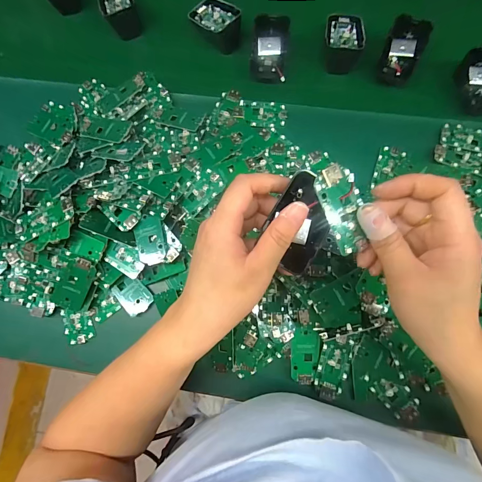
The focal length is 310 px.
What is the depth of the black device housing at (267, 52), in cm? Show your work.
Edges: (272, 15), (266, 82)
Physical span ≈ 8.4 cm
Apparent span = √((272 - 266)² + (82 - 15)²) = 67 px
Distance from the camera = focal length × physical span / apparent span = 310 × 8.4 / 67 = 38.9 cm
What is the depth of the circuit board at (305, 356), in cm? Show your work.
Edges: (307, 328), (301, 384)
Physical span ≈ 6.0 cm
Apparent span = √((307 - 301)² + (384 - 328)²) = 56 px
Distance from the camera = focal length × physical span / apparent span = 310 × 6.0 / 56 = 33.2 cm
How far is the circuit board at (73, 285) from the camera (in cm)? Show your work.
Edges: (82, 258), (61, 309)
Physical span ≈ 5.9 cm
Apparent span = √((82 - 61)² + (309 - 258)²) = 55 px
Distance from the camera = focal length × physical span / apparent span = 310 × 5.9 / 55 = 33.3 cm
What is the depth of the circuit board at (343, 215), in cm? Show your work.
Edges: (332, 162), (352, 254)
Physical span ≈ 6.7 cm
Apparent span = √((352 - 332)² + (254 - 162)²) = 94 px
Distance from the camera = focal length × physical span / apparent span = 310 × 6.7 / 94 = 22.1 cm
